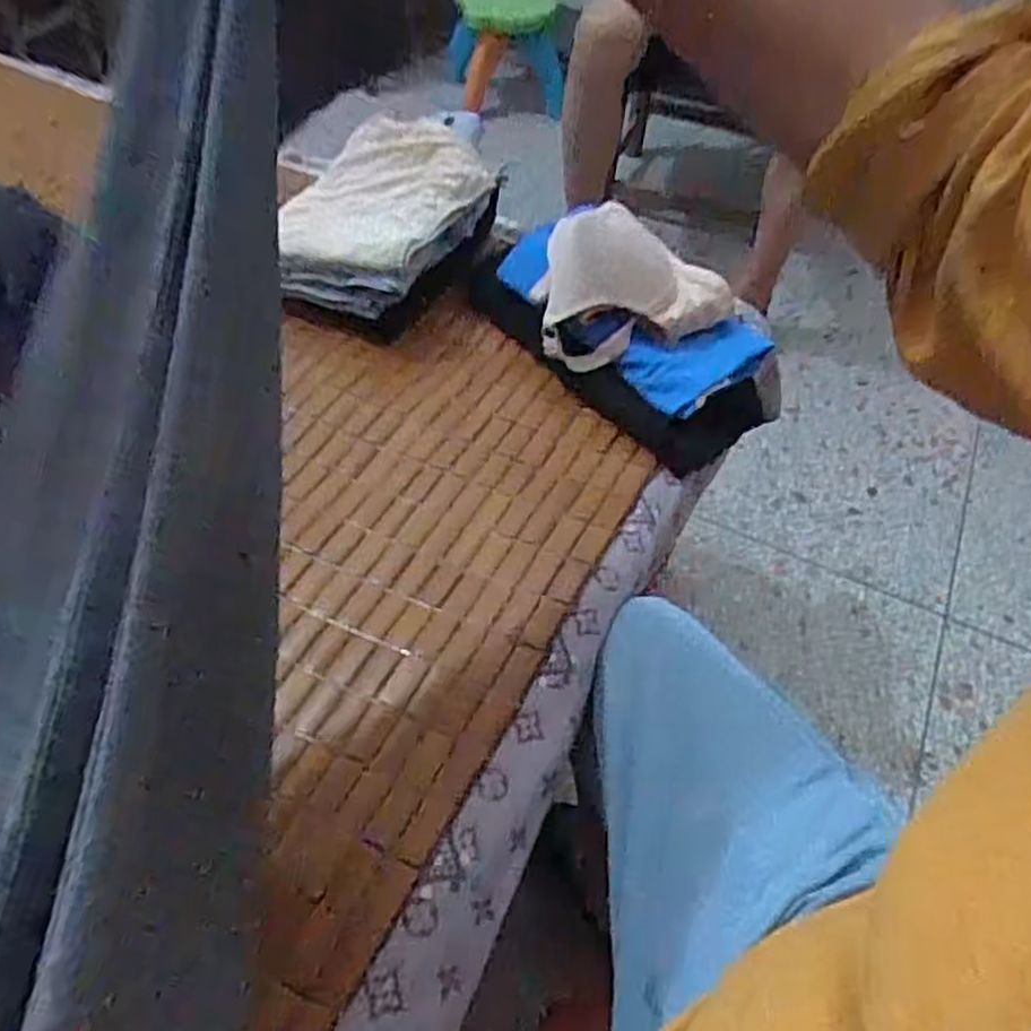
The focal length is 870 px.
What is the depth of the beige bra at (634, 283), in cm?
79.2
